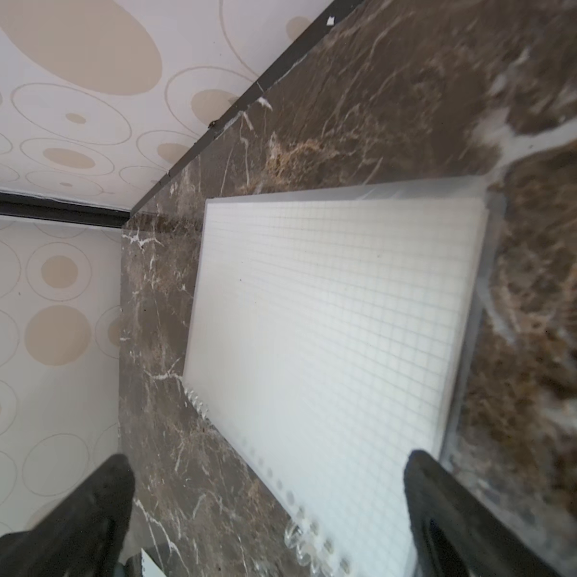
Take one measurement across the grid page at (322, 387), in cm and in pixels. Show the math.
Actual span ≈ 14.9 cm
Edges: (304, 517), (348, 200)
Span in pixels = √((348 - 304)² + (517 - 200)²) = 320 px
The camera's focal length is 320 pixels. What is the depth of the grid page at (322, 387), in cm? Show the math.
Depth = focal length · actual span / span in pixels = 320 · 14.9 / 320 = 14.9 cm
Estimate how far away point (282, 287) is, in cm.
18.6
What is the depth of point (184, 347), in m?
0.319
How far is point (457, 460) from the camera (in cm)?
10.6
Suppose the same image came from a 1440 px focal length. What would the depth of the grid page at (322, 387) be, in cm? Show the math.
Depth = focal length · actual span / span in pixels = 1440 · 14.9 / 320 = 67.0 cm
